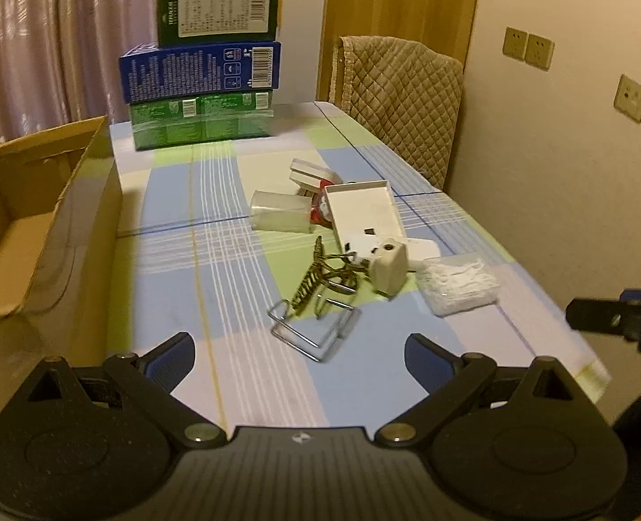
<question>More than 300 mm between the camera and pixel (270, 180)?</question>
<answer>yes</answer>
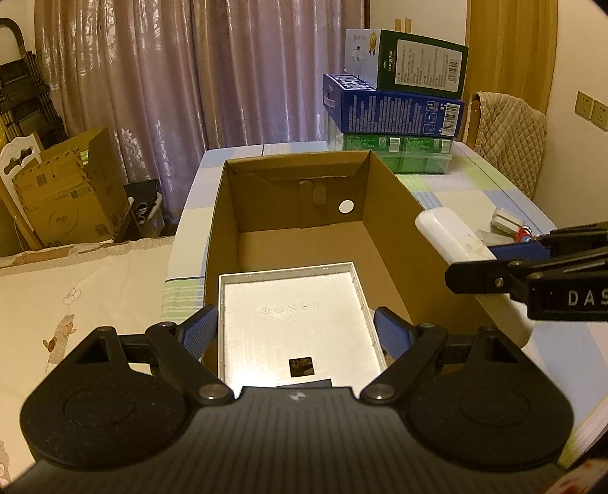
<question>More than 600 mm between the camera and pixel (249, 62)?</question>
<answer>yes</answer>
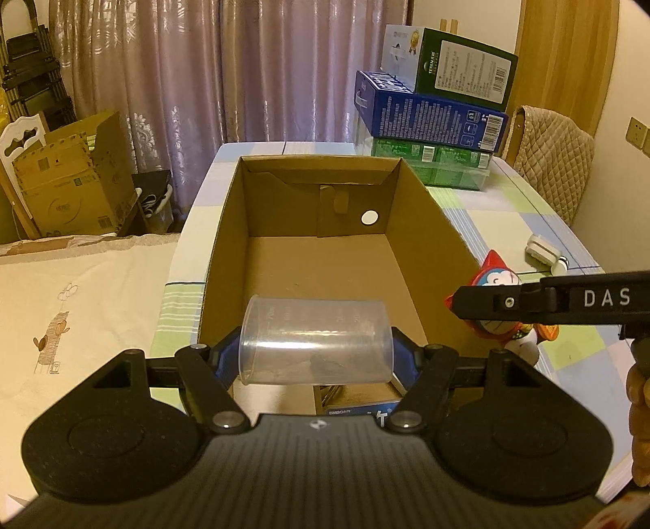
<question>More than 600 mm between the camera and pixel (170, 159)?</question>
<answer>yes</answer>
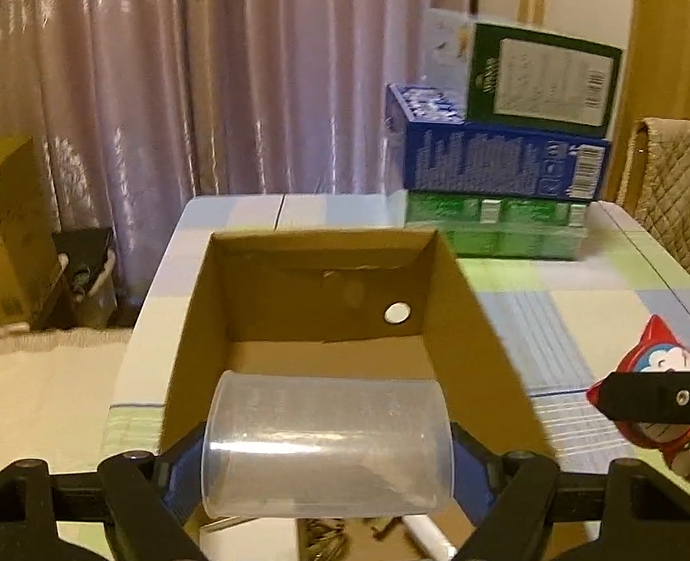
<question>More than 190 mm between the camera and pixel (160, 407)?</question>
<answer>yes</answer>
